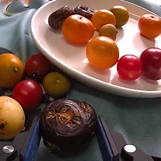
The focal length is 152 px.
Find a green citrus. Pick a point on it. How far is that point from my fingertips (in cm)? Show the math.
Where the fingertips would meet: at (71, 123), depth: about 12.9 cm
Green citrus: at (56, 85), depth: about 14.5 cm
Ahead = object depth - fingertip depth = 14.5 - 12.9 = 1.6 cm
Right of the fingertips: about -1.4 cm
Down from the fingertips: about -3.3 cm
Straight-line distance = sqrt(ahead^2 + right^2 + down^2) = sqrt(1.6^2 + (-1.4)^2 + (-3.3)^2) = 3.9 cm
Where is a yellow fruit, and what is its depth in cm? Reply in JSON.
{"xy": [4, 121], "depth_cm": 10.7}
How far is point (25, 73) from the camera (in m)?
0.16
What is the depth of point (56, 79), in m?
0.15
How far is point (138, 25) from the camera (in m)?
0.24
